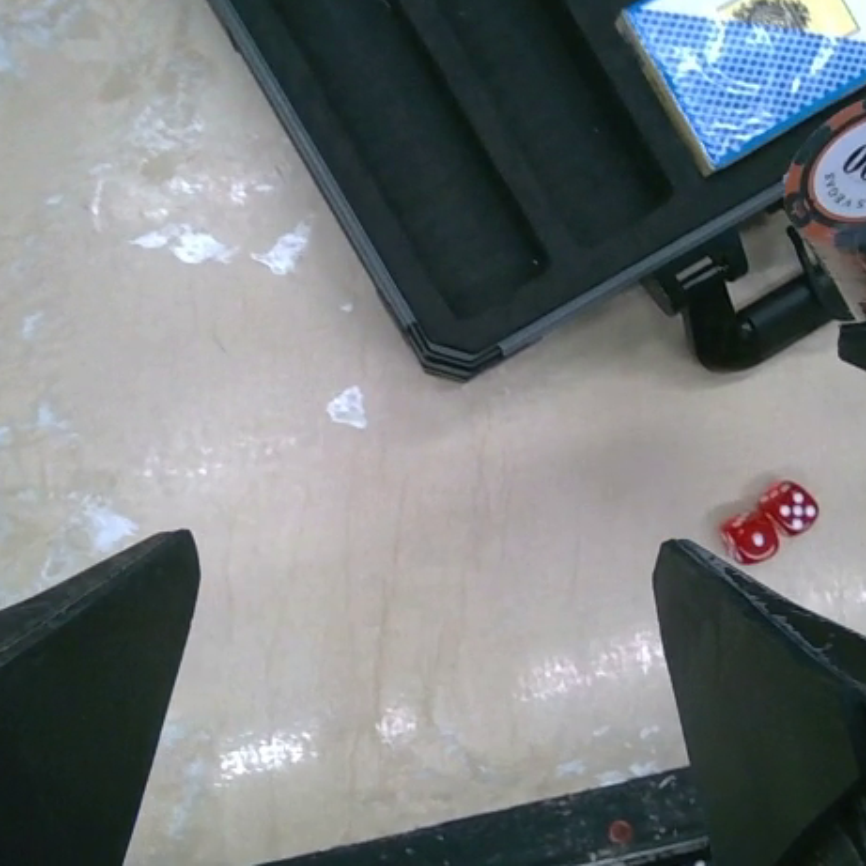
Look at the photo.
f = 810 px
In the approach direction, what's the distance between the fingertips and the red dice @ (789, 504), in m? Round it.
Around 0.12 m

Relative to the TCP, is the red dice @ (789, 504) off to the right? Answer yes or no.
Yes

